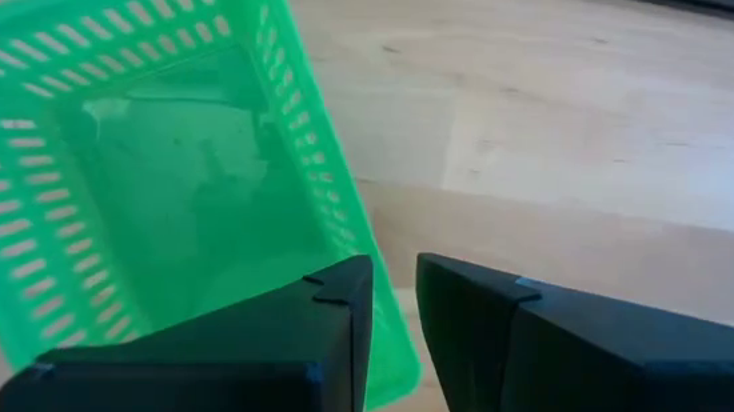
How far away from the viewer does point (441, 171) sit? 17.9 cm
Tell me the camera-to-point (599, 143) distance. 18.8 cm
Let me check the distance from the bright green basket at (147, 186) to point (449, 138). 12.0 cm
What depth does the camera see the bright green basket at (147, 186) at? 16.0 cm
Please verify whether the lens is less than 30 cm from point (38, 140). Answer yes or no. yes
